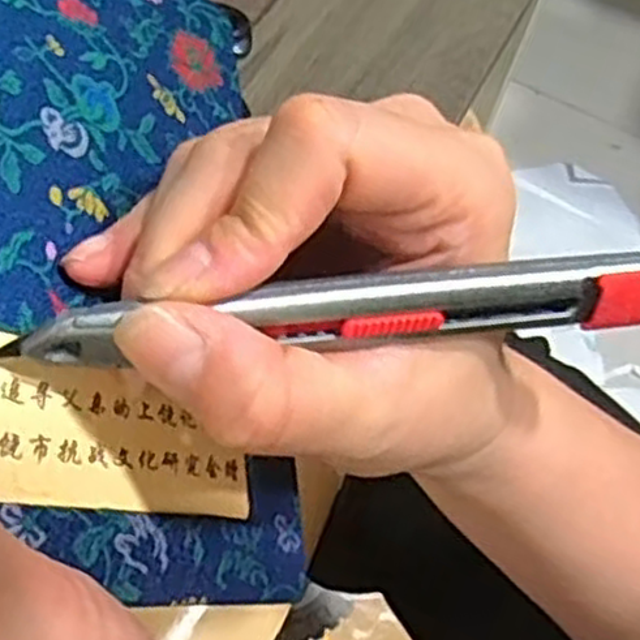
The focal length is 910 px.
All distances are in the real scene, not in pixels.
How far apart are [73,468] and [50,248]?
4.6cm

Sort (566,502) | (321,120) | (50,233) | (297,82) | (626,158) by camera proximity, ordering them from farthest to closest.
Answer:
(626,158) > (297,82) > (566,502) > (50,233) > (321,120)

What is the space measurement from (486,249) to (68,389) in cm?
9.1

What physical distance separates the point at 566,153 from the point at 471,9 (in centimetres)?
101.0

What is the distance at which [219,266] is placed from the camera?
0.167 meters

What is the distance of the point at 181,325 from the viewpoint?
163 mm

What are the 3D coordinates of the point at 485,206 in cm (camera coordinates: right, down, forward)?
(3.3, -2.3, 18.6)

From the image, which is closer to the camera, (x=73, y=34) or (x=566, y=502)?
(x=73, y=34)

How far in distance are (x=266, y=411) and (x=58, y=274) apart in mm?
57

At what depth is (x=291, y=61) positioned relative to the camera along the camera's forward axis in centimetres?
43.6

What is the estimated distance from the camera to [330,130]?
0.163 m

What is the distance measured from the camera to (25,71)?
7.84 inches

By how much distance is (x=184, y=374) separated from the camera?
0.165 m

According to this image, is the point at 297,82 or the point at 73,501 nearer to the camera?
the point at 73,501

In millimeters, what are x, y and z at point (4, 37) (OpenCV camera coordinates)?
(-71, -64, 197)

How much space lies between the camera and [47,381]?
18.1cm

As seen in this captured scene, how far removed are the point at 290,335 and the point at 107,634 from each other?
0.066 m

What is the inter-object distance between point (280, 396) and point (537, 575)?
166mm

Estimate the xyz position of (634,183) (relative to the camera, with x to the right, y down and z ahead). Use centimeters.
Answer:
(47.2, -20.9, 142.6)

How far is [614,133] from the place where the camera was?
4.743 feet

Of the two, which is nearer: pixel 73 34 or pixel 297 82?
pixel 73 34

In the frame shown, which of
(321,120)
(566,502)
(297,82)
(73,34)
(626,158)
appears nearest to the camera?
(321,120)

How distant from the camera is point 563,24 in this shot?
1.564 meters
